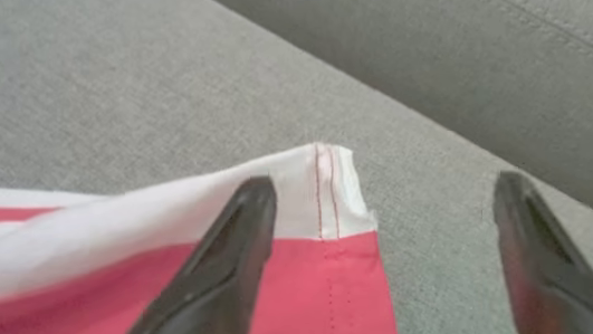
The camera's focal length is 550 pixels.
the spot at pixel <441, 35> observed depth (inches): 13.0
distance camera to the spot at pixel <461, 226> (inches): 7.7
the spot at pixel <431, 160> range from camera (inches): 8.5
depth of the spot at pixel <162, 86> (inches): 8.3
